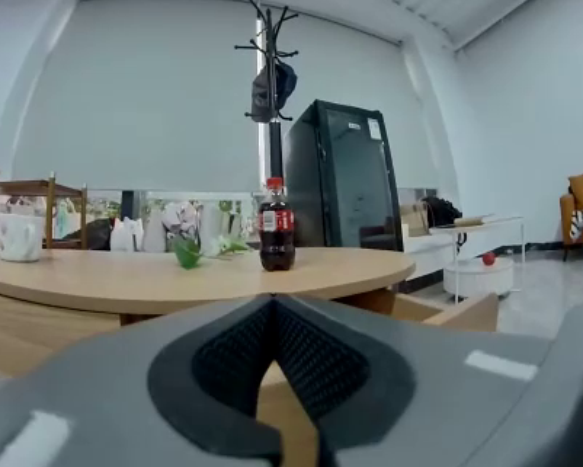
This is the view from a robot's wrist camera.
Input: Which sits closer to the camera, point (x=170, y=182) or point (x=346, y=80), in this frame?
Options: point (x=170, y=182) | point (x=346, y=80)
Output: point (x=170, y=182)
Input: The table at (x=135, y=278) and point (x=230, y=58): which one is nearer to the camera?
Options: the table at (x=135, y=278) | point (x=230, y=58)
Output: the table at (x=135, y=278)
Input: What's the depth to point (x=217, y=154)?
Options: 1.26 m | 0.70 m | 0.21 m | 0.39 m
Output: 1.26 m
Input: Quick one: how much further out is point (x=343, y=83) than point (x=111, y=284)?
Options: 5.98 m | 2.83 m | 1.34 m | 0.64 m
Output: 1.34 m
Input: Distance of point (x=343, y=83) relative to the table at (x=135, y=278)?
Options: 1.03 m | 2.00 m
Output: 2.00 m
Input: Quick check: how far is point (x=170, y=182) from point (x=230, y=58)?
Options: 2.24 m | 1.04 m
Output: 1.04 m
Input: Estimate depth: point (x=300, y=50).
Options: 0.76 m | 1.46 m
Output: 1.46 m
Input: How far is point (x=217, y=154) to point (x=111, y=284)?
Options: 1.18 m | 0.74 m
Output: 1.18 m
